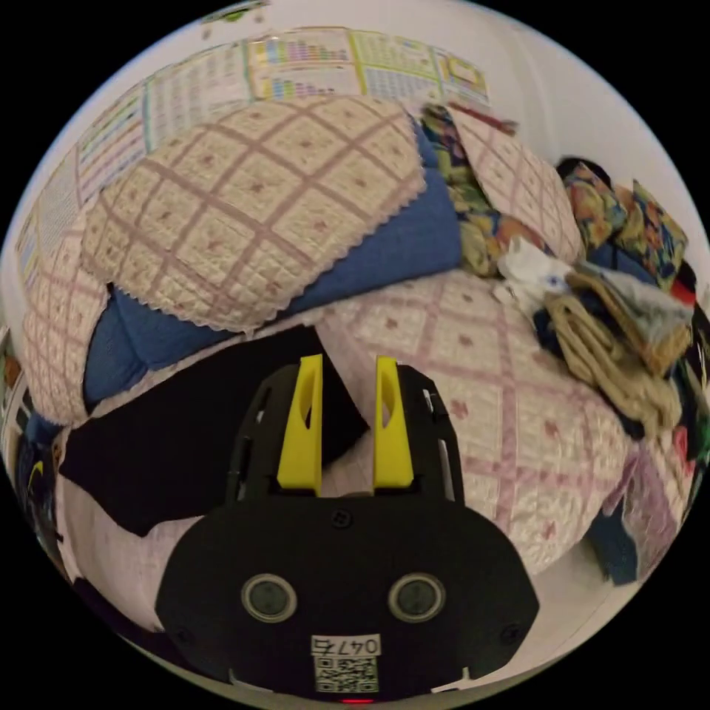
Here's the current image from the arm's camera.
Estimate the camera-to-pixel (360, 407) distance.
36.9 cm.
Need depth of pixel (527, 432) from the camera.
30.5 cm.
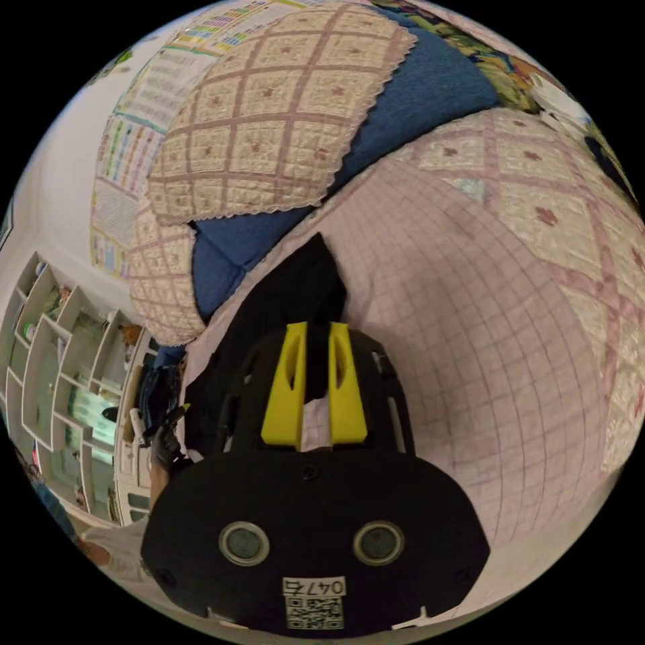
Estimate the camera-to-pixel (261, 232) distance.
60.4 cm.
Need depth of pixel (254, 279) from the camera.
72.7 cm.
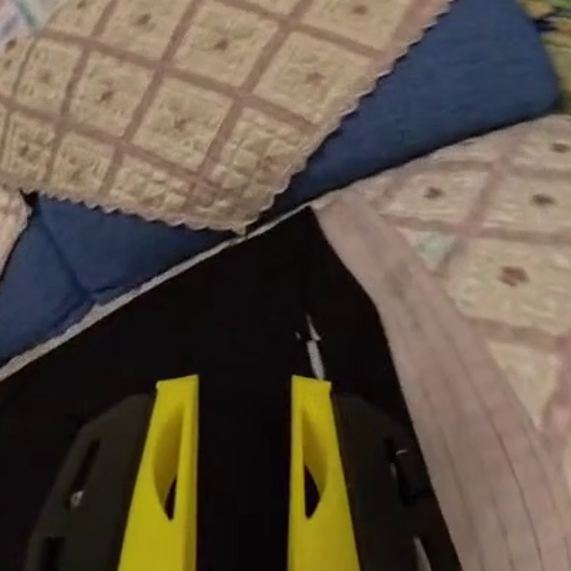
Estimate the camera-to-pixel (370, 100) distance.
76.7 cm.
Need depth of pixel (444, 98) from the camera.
77.1 cm.
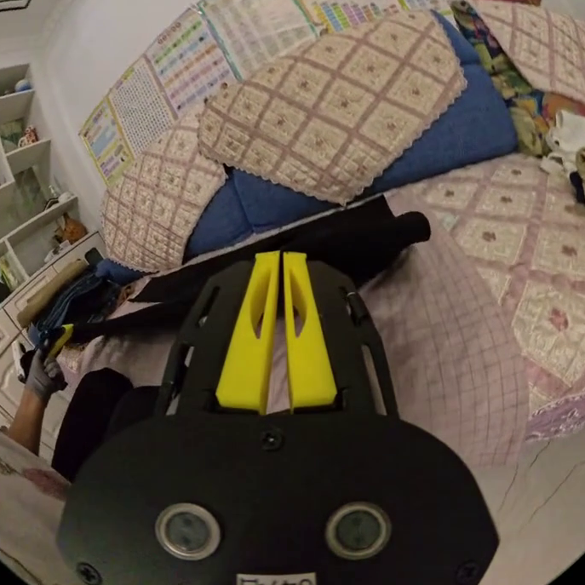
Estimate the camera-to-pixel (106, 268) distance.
156.3 cm.
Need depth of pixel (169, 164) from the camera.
110.0 cm.
